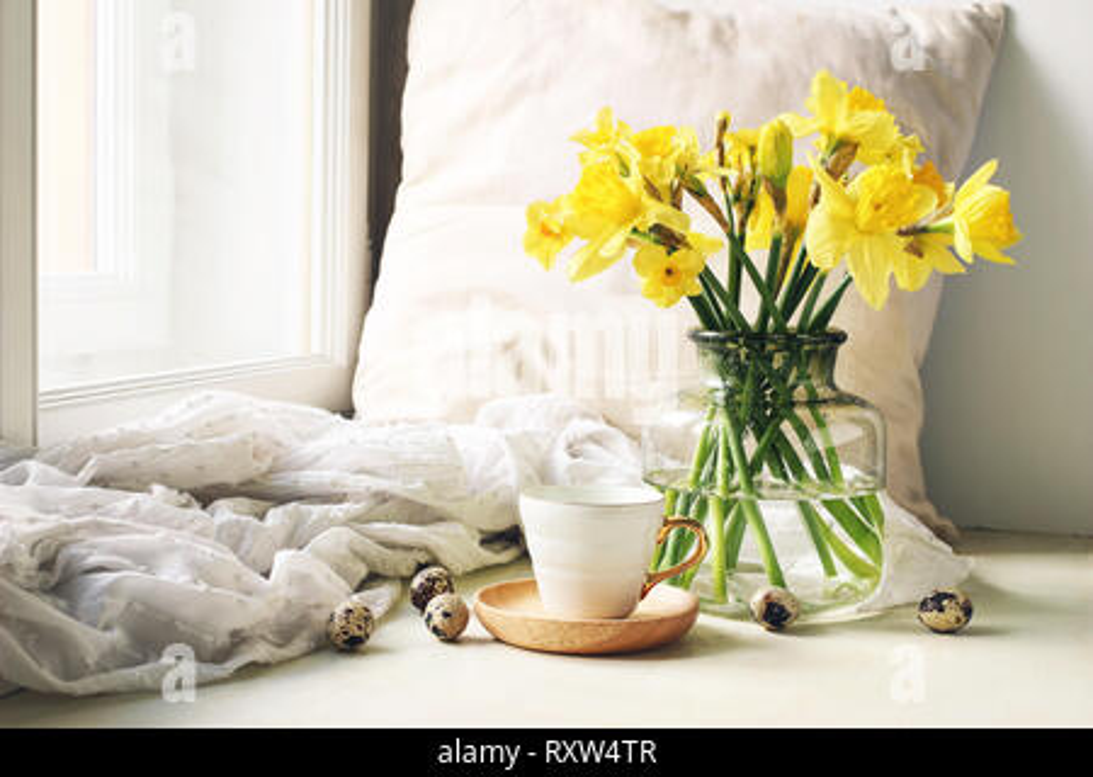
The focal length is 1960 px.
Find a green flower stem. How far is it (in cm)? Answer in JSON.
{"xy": [751, 501], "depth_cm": 122.0}
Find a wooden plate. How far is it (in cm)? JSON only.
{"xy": [584, 634], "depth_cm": 114.9}
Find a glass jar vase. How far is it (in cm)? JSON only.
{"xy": [773, 474], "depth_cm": 122.2}
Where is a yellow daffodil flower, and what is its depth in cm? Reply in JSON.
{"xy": [868, 227], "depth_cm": 114.5}
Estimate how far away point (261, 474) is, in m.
1.34
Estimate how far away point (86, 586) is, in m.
1.11
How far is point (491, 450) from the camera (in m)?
1.45
